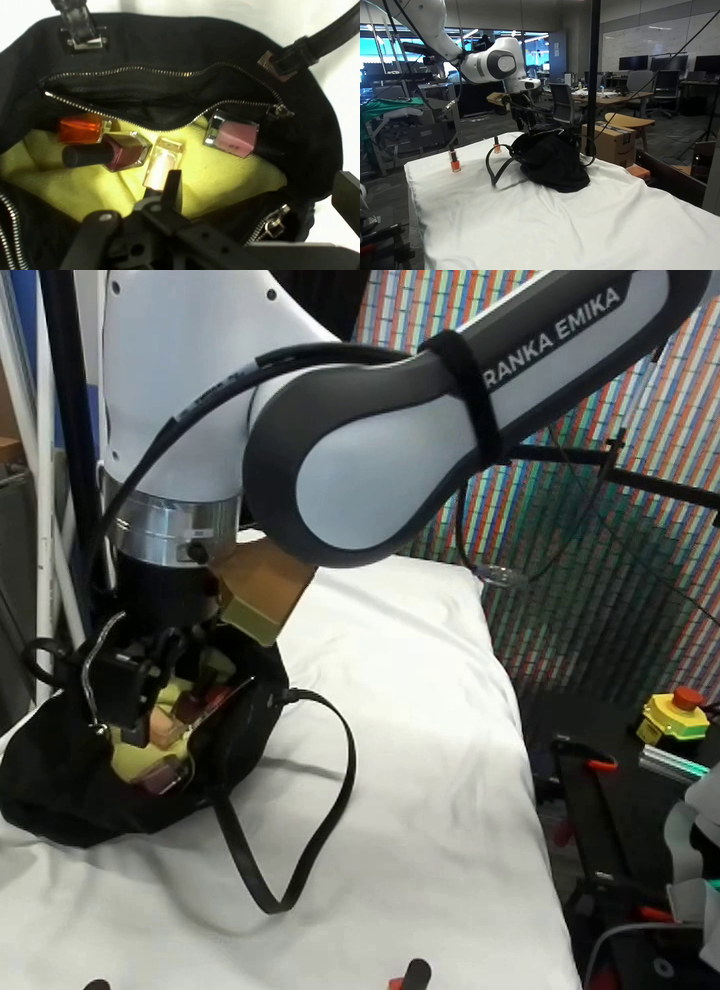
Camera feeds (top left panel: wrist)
Q1. How far is the peach bottle at pixel [161, 166] from where the picture was taken, in meters? Format: JSON
A1. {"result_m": 0.255}

Q2. Test: the pink bottle at pixel [236, 136] width greater than 0.024 m? Format: JSON
A2. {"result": true}

Q3. Please report the distance between the lens and the pink bottle at pixel [236, 136]. Answer in meters. Format: JSON
A3. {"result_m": 0.246}

Q4. What is the distance between the peach bottle at pixel [161, 166] and the dark red bottle at pixel [127, 151], measured point to point, in meters? Format: JSON
A4. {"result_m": 0.033}

